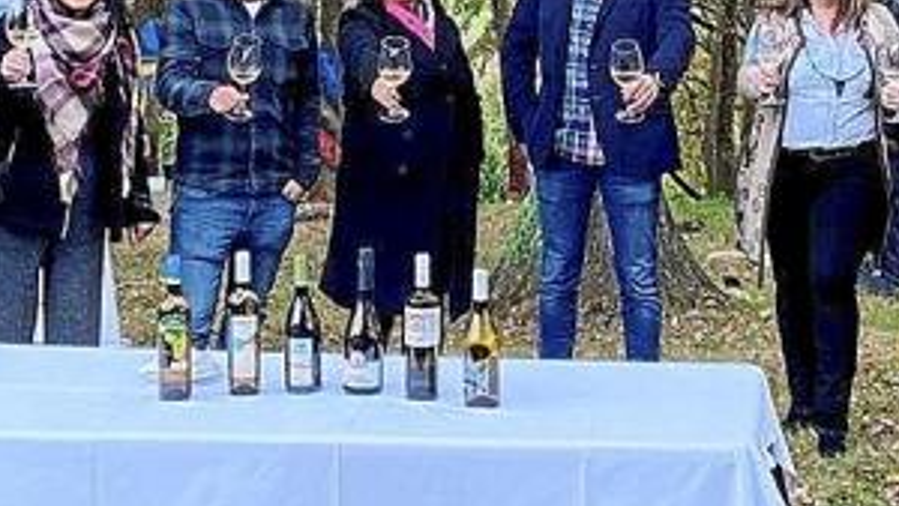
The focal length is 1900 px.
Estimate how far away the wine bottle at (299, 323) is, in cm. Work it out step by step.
Edges: (299, 269), (303, 394)
Actual size ≈ 28.3 cm
Size in pixels = √((303 - 299)² + (394 - 269)²) = 125 px
Distance from the camera = focal length × actual size / size in pixels = 1900 × 28.3 / 125 = 430.2 cm
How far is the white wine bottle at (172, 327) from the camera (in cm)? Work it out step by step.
Edges: (174, 255), (173, 401)
Actual size ≈ 32.9 cm
Size in pixels = √((174 - 173)² + (401 - 255)²) = 146 px
Distance from the camera = focal length × actual size / size in pixels = 1900 × 32.9 / 146 = 428.2 cm
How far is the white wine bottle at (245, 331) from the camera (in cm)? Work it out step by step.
Edges: (245, 249), (240, 395)
Actual size ≈ 33.0 cm
Size in pixels = √((245 - 240)² + (395 - 249)²) = 146 px
Distance from the camera = focal length × actual size / size in pixels = 1900 × 33.0 / 146 = 429.5 cm
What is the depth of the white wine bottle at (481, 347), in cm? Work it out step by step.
Edges: (482, 268), (482, 408)
Actual size ≈ 30.8 cm
Size in pixels = 408 - 268 = 140 px
Distance from the camera = focal length × actual size / size in pixels = 1900 × 30.8 / 140 = 418.0 cm
